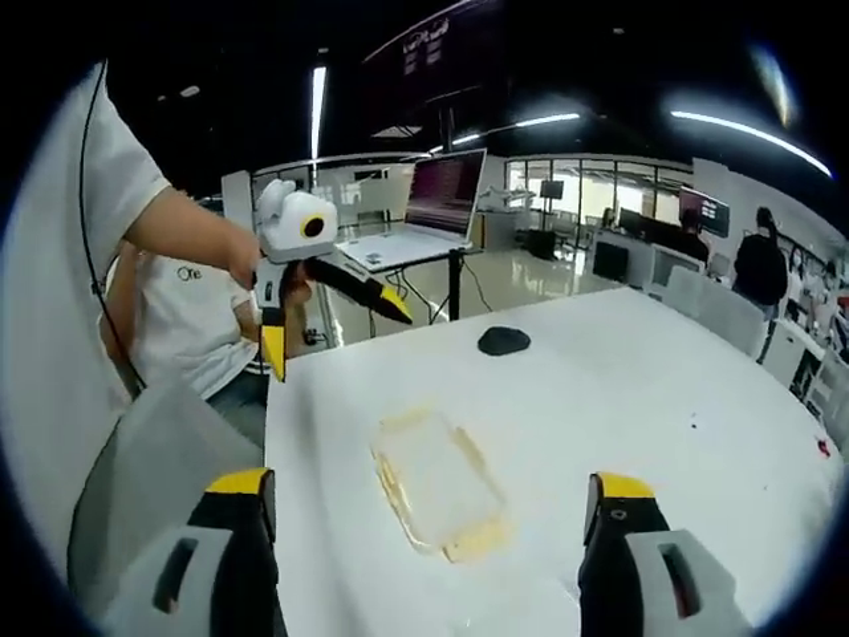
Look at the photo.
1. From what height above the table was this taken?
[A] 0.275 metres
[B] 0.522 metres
[A]
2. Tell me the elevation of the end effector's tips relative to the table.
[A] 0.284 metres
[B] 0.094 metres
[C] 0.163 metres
[C]
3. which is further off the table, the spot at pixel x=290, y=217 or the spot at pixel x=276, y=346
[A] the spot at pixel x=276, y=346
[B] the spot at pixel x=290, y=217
[B]
